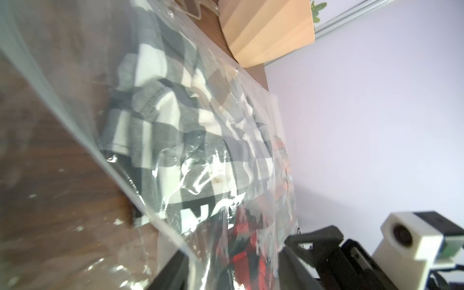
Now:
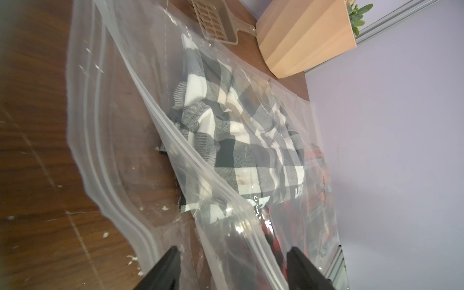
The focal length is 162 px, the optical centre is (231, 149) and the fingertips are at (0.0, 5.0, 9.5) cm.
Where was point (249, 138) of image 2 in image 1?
[220, 129]
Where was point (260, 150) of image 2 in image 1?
[233, 143]
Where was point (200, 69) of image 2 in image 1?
[158, 40]
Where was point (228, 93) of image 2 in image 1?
[194, 75]
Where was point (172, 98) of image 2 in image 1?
[116, 76]
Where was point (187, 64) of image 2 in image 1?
[138, 30]
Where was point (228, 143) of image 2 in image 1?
[197, 135]
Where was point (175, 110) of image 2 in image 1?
[121, 93]
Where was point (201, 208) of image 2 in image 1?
[168, 216]
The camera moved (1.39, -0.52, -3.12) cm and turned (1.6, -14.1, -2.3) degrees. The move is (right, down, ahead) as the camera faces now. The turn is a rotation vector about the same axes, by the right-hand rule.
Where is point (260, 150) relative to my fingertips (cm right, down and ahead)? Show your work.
Same point in image 1: (233, 143)
Lens distortion: small
Without the rotation = (233, 143) rotated by (-1.6, 14.1, 2.3) degrees = (274, 148)
Shift in x = 274 − 260 = 14 px
Pixels from centre = 274 − 231 = 43 px
Depth = (focal length × move right − pixels from centre × move ahead) ÷ shift = (162 × 1.39 − 43 × (-3.12)) ÷ 14 = (225.18 − (-134.16)) ÷ 14 = 359.34 ÷ 14 = 25.7 cm
Right of the camera = (x − centre x) × depth ÷ focal length = (260 − 231) × 25.7 ÷ 162 = 4.6 cm
Down from the camera = (y − centre y) × depth ÷ focal length = (150 − 149) × 25.7 ÷ 162 = 0.2 cm
From the fingertips = (right, down, depth) − fingertips = (4.6, 0.2, 25.7) − (0.0, 5.0, 9.5) = (4.6, -4.8, 16.2) cm
Would closing now pinch that exact spot? no
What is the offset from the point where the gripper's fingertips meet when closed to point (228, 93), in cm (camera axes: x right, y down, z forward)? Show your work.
Same point in image 1: (194, 75)
Lens distortion: small
Without the rotation = (194, 75) rotated by (-1.6, 14.1, 2.3) degrees = (237, 81)
Shift in y = 81 − 93 = -12 px
Pixels from centre = 81 − 149 = -68 px
Depth = (focal length × move down − pixels from centre × move ahead) ÷ shift = (162 × (-0.52) − (-68) × (-3.12)) ÷ (-12) = (-84.24 − 212.16) ÷ (-12) = -296.4 ÷ (-12) = 24.7 cm
Right of the camera ≈ -0.4 cm
Down from the camera ≈ -7.9 cm
From the fingertips = (right, down, depth) − fingertips = (-0.4, -7.9, 24.7) − (0.0, 5.0, 9.5) = (-0.4, -12.9, 15.2) cm
Would closing now pinch that exact spot? no
